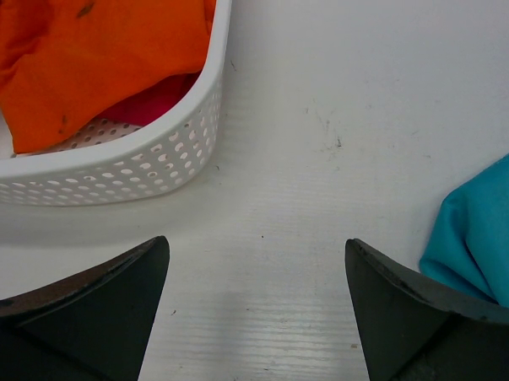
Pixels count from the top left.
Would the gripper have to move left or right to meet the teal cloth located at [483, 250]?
right
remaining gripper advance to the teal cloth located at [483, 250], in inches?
approximately 0.7 inches
